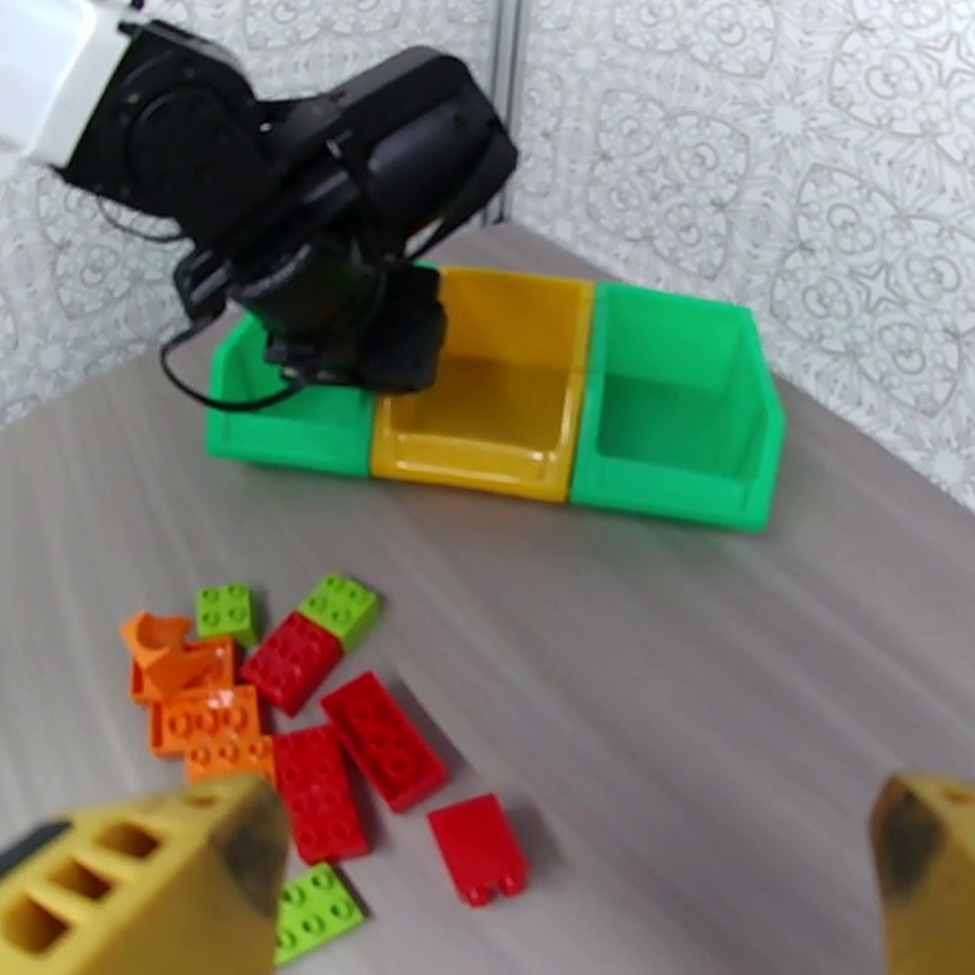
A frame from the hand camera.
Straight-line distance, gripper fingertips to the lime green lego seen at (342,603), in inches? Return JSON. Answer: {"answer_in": 10.9}
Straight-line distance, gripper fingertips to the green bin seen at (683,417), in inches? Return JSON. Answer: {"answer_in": 16.8}
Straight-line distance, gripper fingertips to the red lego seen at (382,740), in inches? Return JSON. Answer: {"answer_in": 9.2}
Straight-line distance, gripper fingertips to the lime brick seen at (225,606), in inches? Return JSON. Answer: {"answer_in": 12.0}
